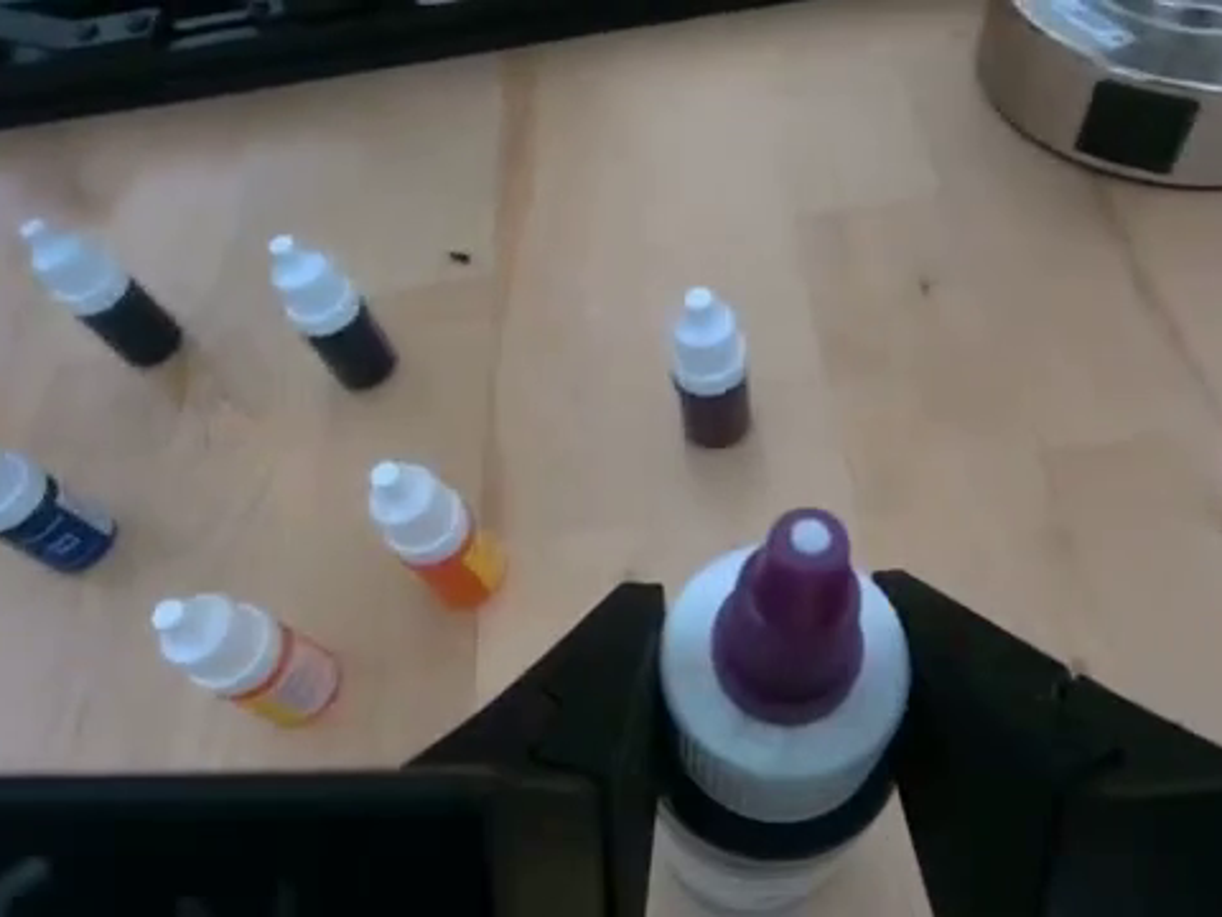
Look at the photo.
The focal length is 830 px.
Prompt: Check whether the width of the white cap at <711, 345> is under 3cm. (yes/no)
Response: yes

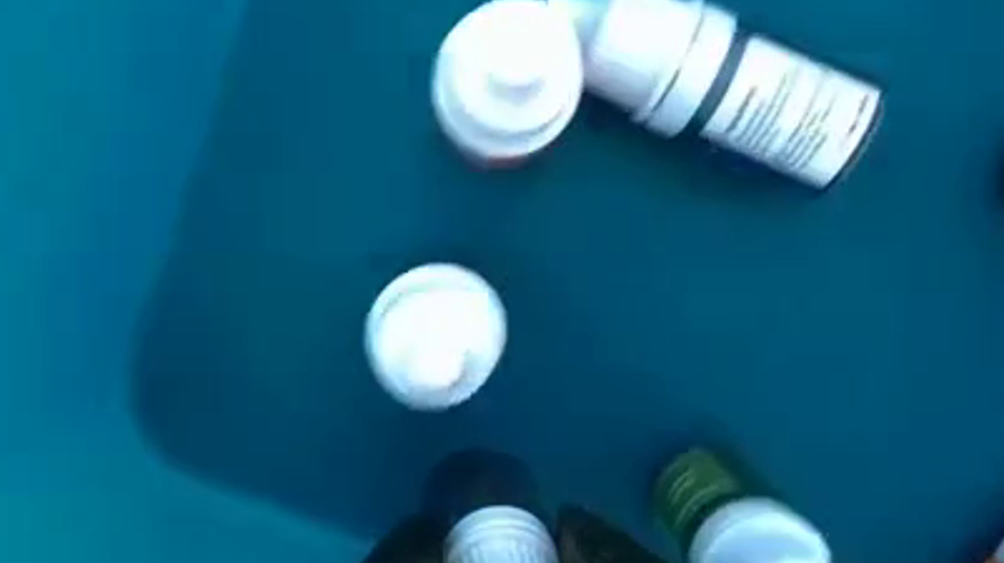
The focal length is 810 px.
Prompt: Check whether the width of the small white-capped bottle at <512, 73> is under 3.8cm. (yes/no)
Response: yes

